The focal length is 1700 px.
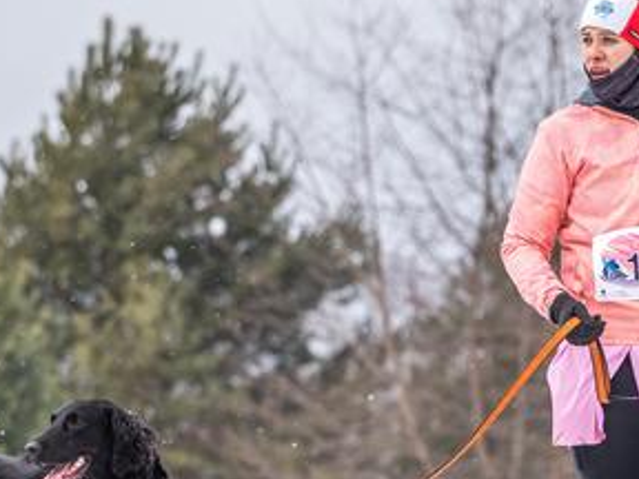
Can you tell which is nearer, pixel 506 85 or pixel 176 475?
pixel 506 85

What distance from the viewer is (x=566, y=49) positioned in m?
20.7

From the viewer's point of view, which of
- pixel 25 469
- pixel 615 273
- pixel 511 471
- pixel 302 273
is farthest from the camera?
pixel 302 273

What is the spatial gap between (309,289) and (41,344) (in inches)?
230

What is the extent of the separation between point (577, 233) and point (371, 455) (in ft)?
56.1

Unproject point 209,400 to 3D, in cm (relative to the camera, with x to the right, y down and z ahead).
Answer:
(-170, 249, 2621)

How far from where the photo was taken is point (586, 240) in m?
4.77

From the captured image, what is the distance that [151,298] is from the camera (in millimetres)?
25816

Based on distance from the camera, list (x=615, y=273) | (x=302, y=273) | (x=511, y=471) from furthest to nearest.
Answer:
1. (x=302, y=273)
2. (x=511, y=471)
3. (x=615, y=273)

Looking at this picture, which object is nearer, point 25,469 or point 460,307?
point 25,469

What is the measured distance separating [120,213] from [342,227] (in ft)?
26.3

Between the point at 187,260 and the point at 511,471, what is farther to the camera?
the point at 187,260

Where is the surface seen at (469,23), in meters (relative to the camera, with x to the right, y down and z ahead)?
(1.85, -2.67, 21.14)

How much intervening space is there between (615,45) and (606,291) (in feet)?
2.28

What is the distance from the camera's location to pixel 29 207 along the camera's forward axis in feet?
91.7

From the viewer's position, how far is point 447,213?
20742 mm

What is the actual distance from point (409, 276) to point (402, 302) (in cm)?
39

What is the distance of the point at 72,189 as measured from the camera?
28010 mm

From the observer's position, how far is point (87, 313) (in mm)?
27346

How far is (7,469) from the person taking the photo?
19.4 feet

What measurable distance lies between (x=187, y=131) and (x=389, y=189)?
28.0 feet

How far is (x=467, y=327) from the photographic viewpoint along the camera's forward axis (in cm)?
2046

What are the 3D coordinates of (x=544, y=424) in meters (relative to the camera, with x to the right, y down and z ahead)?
(2.74, 2.25, 20.55)
